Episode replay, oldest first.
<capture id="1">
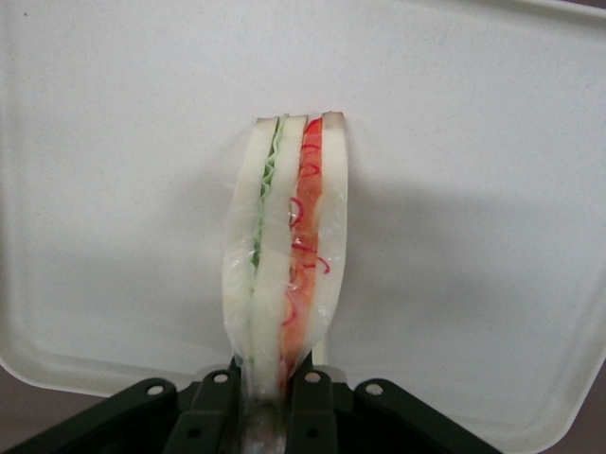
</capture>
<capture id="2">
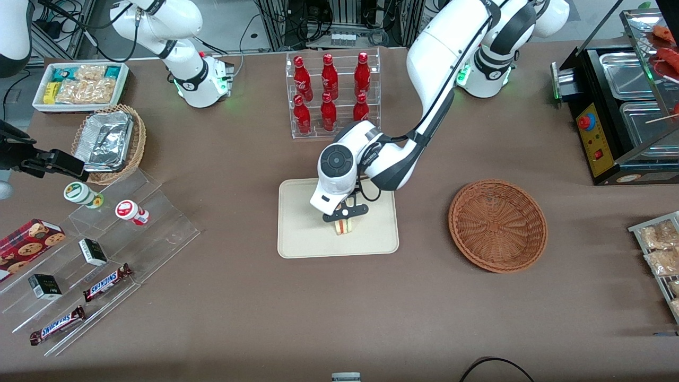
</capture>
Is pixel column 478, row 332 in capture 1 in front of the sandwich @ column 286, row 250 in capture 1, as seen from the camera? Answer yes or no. No.
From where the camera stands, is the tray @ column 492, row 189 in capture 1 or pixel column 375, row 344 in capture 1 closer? tray @ column 492, row 189 in capture 1
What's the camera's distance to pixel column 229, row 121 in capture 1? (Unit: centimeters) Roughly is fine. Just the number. 20
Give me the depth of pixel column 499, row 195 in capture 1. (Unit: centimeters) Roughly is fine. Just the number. 21
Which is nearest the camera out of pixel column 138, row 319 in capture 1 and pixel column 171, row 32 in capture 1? pixel column 171, row 32 in capture 1
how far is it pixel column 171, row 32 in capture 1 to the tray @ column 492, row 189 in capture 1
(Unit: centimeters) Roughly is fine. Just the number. 19
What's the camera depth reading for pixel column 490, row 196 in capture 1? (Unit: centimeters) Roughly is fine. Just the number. 21
